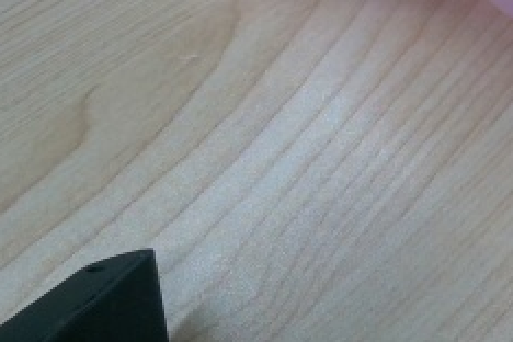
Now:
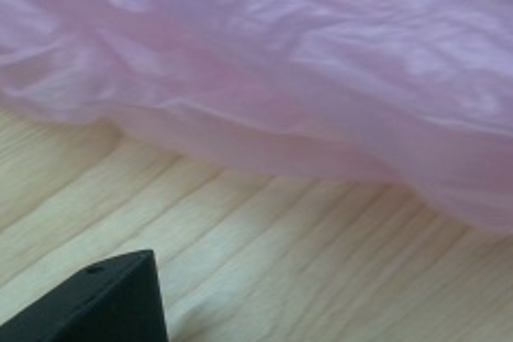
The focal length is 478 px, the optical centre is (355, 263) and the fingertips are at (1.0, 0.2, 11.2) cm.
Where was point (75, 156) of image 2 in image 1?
[42, 155]
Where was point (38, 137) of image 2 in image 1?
[8, 134]
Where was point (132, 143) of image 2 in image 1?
[100, 135]
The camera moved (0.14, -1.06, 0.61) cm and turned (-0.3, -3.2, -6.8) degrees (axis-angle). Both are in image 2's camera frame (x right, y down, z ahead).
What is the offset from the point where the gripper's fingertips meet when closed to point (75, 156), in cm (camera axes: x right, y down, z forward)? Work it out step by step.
In image 1: (42, 155)
Lens distortion: small
Corrected for the turn = (42, 155) rotated by (0.3, 3.2, 6.8) degrees = (93, 122)
Disparity in y = 122 − 156 = -34 px
Pixels from centre = 122 − 263 = -141 px
Depth = (focal length × move down − pixels from centre × move ahead) / disparity = (478 × (-1.06) − (-141) × 0.61) / (-34) = (-506.68 − (-86.01)) / (-34) = -420.67 / (-34) = 12.4 cm
Right of the camera = (x − centre x) × depth / focal length = (75 − 355) × 12.4 / 478 = -7.3 cm
Down from the camera = (y − centre y) × depth / focal length = (156 − 263) × 12.4 / 478 = -2.8 cm
Offset = (right, down, depth) − fingertips = (-7.3, -2.8, 12.4) − (1.0, 0.2, 11.2) = (-8.3, -3.0, 1.2) cm
Between the fingers? no
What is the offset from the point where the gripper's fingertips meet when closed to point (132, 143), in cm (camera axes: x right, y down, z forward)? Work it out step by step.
In image 1: (100, 135)
Lens distortion: small
Corrected for the turn = (100, 135) rotated by (0.3, 3.2, 6.8) degrees = (149, 109)
Disparity in y = 109 − 143 = -34 px
Pixels from centre = 109 − 263 = -154 px
Depth = (focal length × move down − pixels from centre × move ahead) / disparity = (478 × (-1.06) − (-154) × 0.61) / (-34) = (-506.68 − (-93.94)) / (-34) = -412.74 / (-34) = 12.1 cm
Right of the camera = (x − centre x) × depth / focal length = (132 − 355) × 12.1 / 478 = -5.6 cm
Down from the camera = (y − centre y) × depth / focal length = (143 − 263) × 12.1 / 478 = -3.0 cm
Offset = (right, down, depth) − fingertips = (-5.6, -3.0, 12.1) − (1.0, 0.2, 11.2) = (-6.6, -3.2, 0.9) cm
Between the fingers? no
